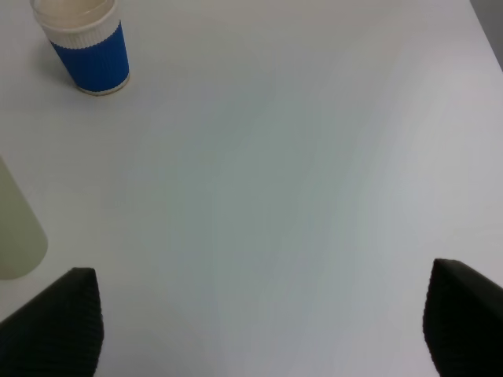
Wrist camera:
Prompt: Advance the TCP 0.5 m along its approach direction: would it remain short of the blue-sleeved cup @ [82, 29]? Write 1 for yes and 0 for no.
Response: 0

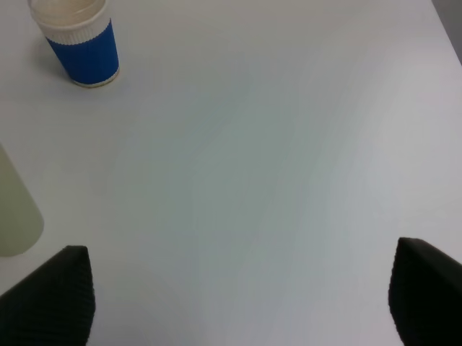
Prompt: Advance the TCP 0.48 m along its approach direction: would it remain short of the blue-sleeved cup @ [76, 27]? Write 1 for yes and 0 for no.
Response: 0

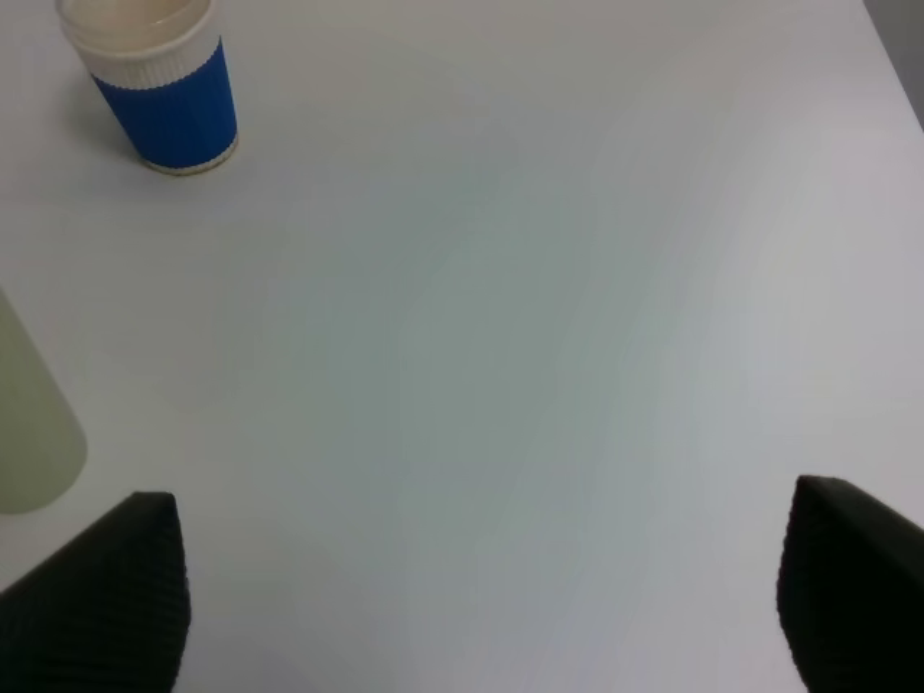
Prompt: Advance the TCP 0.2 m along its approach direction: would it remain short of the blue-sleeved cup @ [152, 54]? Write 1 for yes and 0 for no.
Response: 1

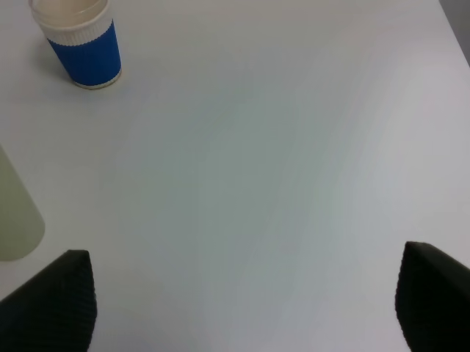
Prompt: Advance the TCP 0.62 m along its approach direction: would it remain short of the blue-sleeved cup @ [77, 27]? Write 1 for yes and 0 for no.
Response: 0

